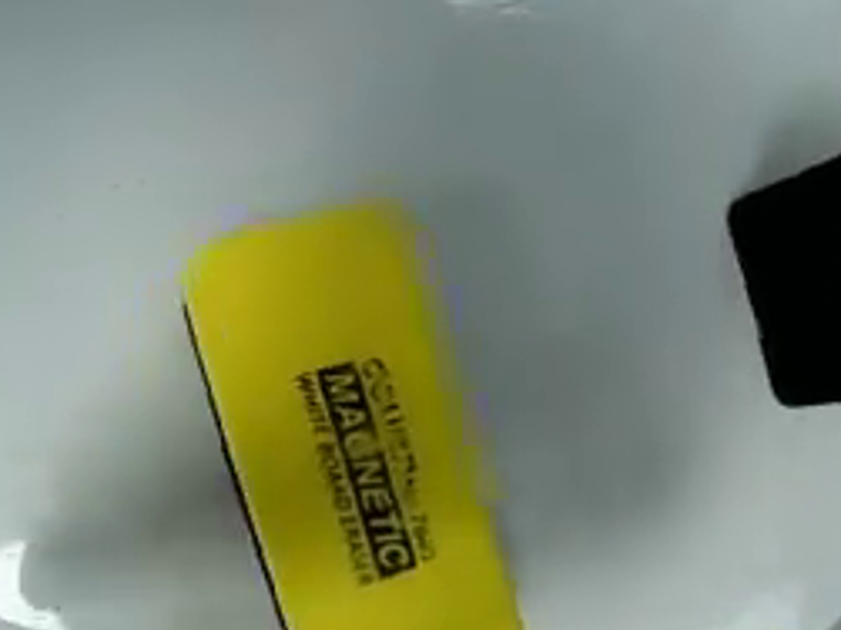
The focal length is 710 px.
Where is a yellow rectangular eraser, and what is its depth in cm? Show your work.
Position in the image: (316, 330)
Edges: (242, 497), (468, 431)
Size in pixels = sqrt((468 - 242)**2 + (497 - 431)**2) = 235 px
True size ~ 4.9 cm
Depth = focal length * true size / size in pixels = 710 * 4.9 / 235 = 14.8 cm
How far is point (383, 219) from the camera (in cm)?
15.0
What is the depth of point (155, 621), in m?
0.16
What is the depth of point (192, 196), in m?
0.17
